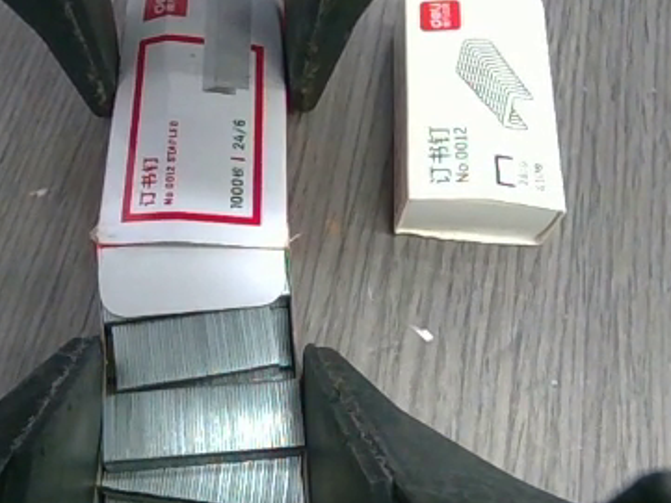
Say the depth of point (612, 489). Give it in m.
0.154
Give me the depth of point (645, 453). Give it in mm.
157
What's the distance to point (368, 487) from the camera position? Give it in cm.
8.2
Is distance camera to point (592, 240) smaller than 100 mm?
no
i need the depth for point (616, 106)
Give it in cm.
19.4
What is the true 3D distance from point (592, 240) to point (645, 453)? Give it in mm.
45
